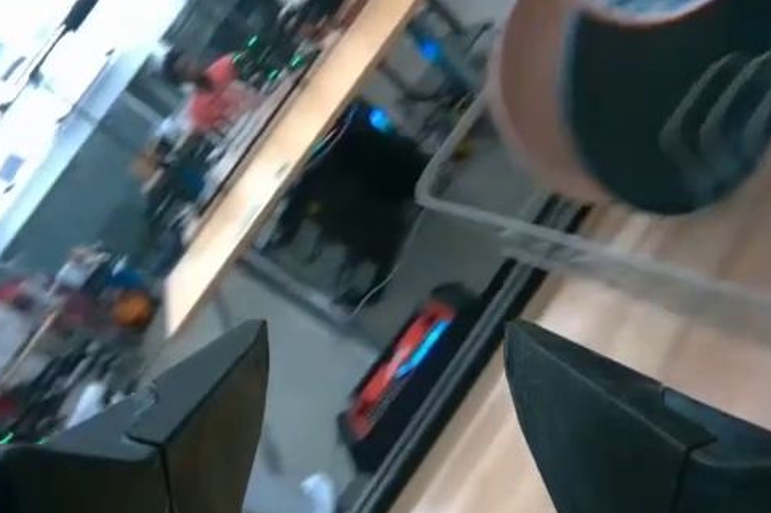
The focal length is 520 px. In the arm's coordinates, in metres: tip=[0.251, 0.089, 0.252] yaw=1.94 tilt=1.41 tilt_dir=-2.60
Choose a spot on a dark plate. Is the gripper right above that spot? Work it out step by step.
Dark plate: pixel (698, 101)
Going straight down, the gripper lands: below the picture
Error right in the picture ≈ 0.139 m
Error up in the picture ≈ 0.269 m
Picture right, in the arm's axes = (cos(yaw), sin(yaw)) = (cos(1.94), sin(1.94)) = (-0.361, 0.933)
Picture up, in the arm's axes = (-sin(yaw), cos(yaw)) = (-0.933, -0.361)
Move = error right × picture right + error up × picture up = 0.139 × (-0.361, 0.933) + 0.269 × (-0.933, -0.361) = (-0.301, 0.033) m
Goal = tip + move = (0.251, 0.089) + (-0.301, 0.033) = (-0.050, 0.122) m
Distance to move = √((-0.301)² + 0.033²) = 0.303 m
Lined up (within 0.02 m)? 0.303 ≥ 0.02, so no
